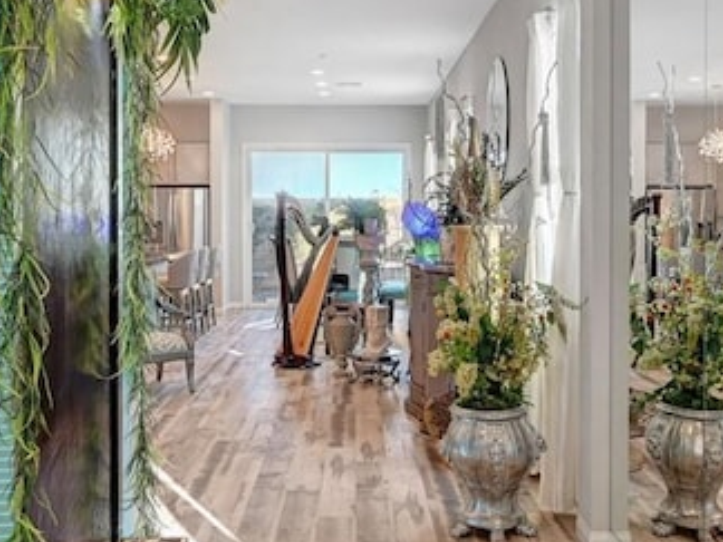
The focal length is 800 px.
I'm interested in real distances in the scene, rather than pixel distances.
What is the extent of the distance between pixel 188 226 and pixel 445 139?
13.7ft

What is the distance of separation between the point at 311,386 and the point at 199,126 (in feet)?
18.8

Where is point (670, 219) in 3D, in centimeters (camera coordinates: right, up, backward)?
(101, 17, -260)

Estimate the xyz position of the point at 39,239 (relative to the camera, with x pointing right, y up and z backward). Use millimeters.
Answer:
(-748, 74, -1843)

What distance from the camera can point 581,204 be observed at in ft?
10.9

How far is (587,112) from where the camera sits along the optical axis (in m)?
3.22

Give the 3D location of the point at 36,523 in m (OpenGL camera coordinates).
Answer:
(-0.76, -0.59, -1.90)

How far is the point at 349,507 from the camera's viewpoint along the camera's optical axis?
369cm

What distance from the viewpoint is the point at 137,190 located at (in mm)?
2453

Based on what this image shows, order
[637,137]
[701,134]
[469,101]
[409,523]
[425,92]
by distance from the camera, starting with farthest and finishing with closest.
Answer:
[425,92], [469,101], [409,523], [637,137], [701,134]

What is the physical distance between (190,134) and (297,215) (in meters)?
4.40

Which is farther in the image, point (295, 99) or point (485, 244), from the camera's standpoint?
point (295, 99)

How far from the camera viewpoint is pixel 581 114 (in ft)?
10.8

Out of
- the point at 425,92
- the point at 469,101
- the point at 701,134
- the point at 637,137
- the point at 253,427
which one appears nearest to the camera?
the point at 701,134

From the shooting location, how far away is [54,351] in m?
2.01

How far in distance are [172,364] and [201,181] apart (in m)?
4.34

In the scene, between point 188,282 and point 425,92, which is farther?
point 425,92

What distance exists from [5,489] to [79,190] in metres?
0.87

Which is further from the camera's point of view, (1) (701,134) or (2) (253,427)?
(2) (253,427)

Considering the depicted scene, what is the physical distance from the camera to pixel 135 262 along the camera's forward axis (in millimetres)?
2377

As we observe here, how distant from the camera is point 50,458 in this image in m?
2.00

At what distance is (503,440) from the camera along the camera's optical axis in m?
3.31

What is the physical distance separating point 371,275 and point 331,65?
2342 millimetres
